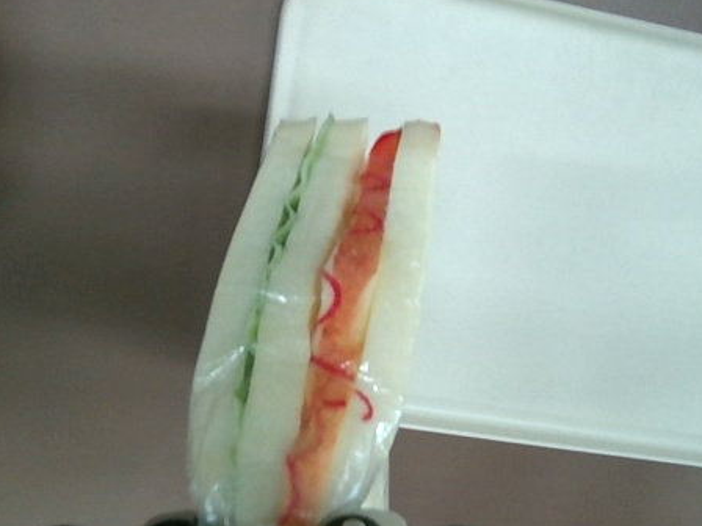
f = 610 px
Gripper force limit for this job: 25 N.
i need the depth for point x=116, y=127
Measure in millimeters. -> 345 millimetres.
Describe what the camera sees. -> A sandwich with white bread and green and red-orange fillings is wrapped in clear plastic near the middle of the view. It partly overlaps the edge of a plain white tray. The surface around them is a dull grey-brown.
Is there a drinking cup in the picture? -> No, there is no drinking cup in view.
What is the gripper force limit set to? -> The gripper force limit is 25 N.
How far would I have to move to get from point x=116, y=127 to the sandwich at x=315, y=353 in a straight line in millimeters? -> 267 millimetres.
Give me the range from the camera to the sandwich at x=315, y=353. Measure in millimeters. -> 129 millimetres.
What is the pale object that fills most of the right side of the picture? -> It is a white tray.
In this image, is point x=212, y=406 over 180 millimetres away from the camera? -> No.
